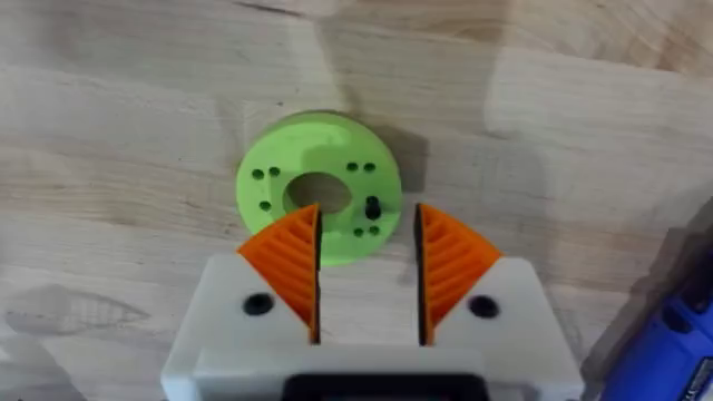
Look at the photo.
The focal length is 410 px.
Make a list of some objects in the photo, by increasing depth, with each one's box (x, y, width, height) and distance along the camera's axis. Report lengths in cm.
green ring: [236, 111, 166, 154]; 19.8 cm
blue tool: [602, 251, 111, 150]; 24.1 cm

